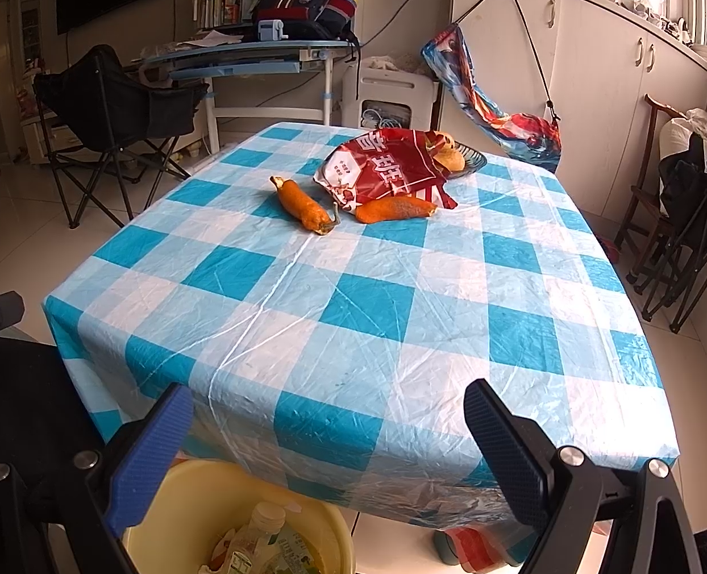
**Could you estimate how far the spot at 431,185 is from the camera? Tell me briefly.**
The spot at 431,185 lies at roughly 13.2 inches from the camera.

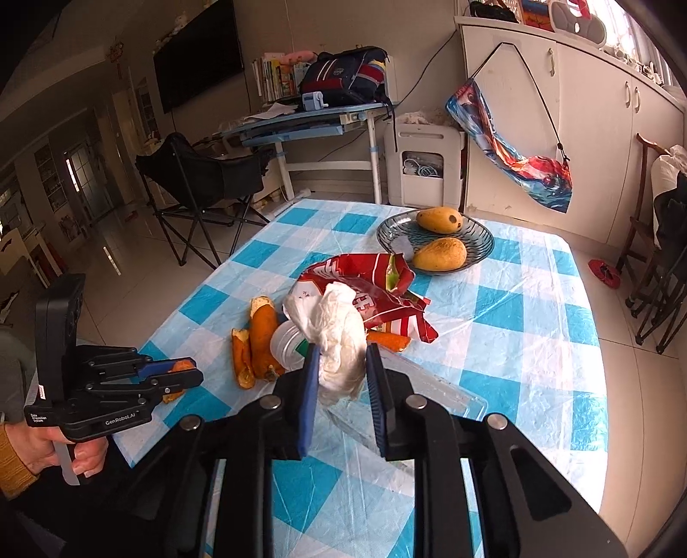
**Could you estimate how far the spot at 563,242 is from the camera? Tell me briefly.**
The spot at 563,242 lies at roughly 11.6 inches from the camera.

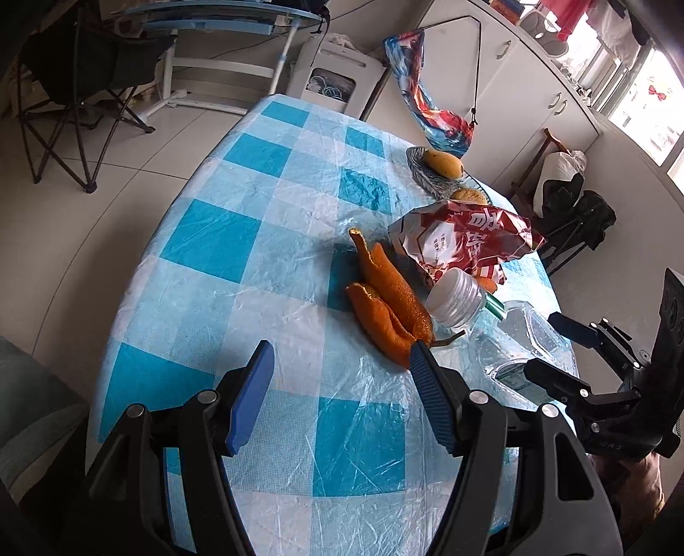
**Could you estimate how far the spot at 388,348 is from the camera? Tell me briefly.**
The spot at 388,348 lies at roughly 6.0 inches from the camera.

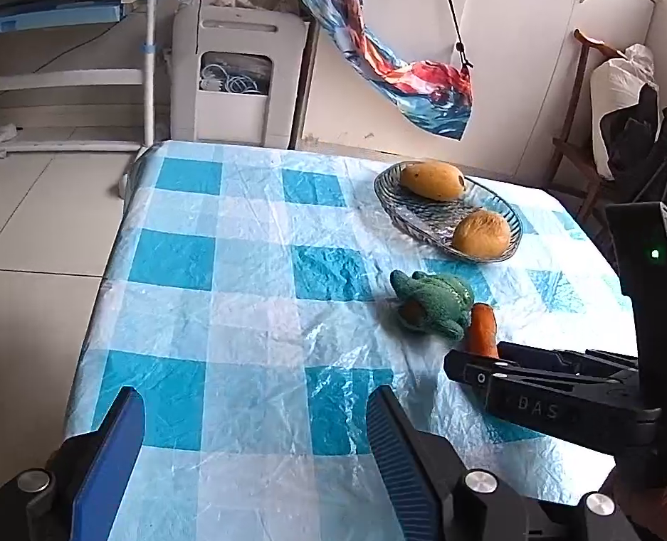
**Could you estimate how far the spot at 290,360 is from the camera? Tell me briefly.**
The spot at 290,360 lies at roughly 9.7 inches from the camera.

